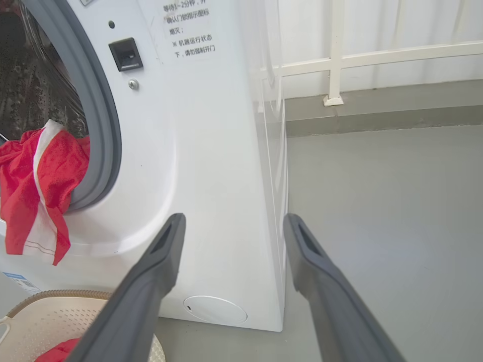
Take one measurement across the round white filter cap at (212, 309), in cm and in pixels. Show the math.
True span ≈ 10.4 cm
Edge pixels: (183, 305), (247, 314)
Span in pixels = √((247 - 183)² + (314 - 305)²) = 65 px
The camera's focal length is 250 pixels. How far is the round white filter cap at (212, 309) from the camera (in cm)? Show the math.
Distance = focal length × true span / span in pixels = 250 × 10.4 / 65 = 40.0 cm
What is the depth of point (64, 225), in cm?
30.4
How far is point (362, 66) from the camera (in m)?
0.857
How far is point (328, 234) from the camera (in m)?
0.552
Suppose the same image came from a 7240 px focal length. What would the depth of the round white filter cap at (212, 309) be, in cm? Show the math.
Distance = focal length × true span / span in pixels = 7240 × 10.4 / 65 = 1158.4 cm
